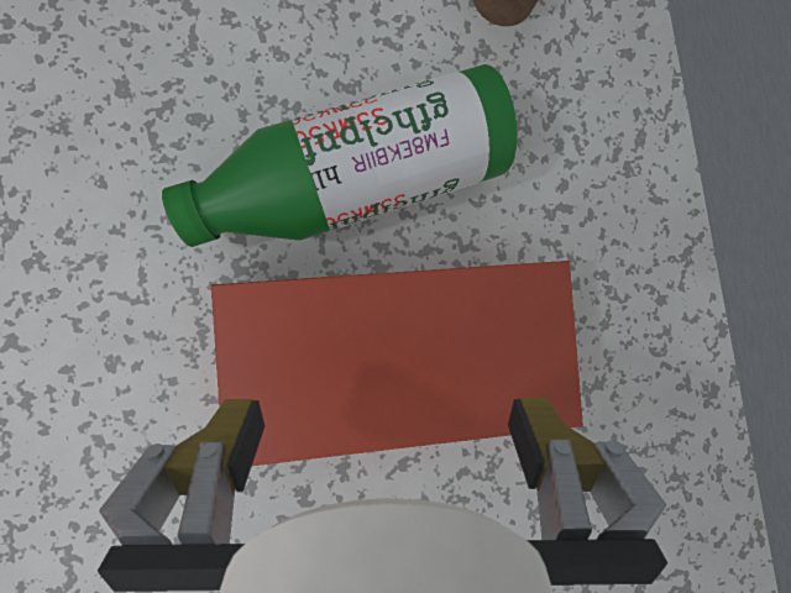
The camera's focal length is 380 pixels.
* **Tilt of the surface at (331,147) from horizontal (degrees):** 1
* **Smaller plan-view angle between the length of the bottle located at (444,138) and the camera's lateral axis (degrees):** 19
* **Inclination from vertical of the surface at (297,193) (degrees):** 62
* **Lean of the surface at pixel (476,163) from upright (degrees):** 35
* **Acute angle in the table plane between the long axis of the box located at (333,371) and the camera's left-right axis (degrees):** 4
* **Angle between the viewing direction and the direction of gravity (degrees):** 6
